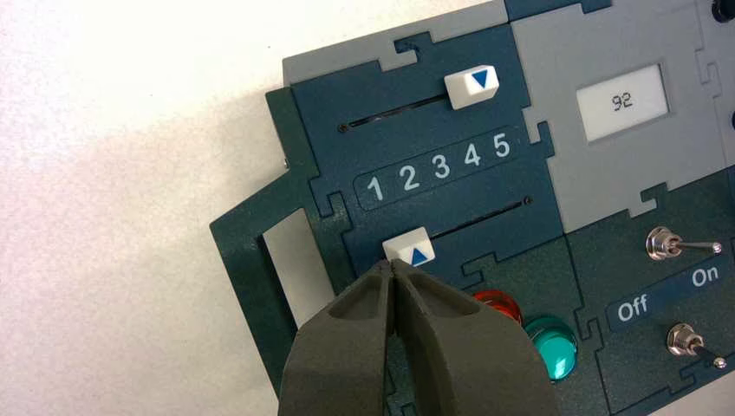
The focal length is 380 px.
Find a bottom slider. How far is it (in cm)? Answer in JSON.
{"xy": [409, 250], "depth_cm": 15.5}
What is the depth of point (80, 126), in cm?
21.0
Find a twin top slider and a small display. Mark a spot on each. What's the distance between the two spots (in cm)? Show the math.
Twin top slider: pixel (471, 87), depth ≈ 14.7 cm
Small display: pixel (623, 102), depth ≈ 18.1 cm
Offset in the image plane ≈ 8.4 cm
Depth offset = 18.1 − 14.7 = 3.4 cm
Distance = √(offset in the image plane² + depth offset²) = √(8.4² + 3.4²) = 9.1 cm
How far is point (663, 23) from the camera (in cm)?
18.1
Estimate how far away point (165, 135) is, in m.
0.219
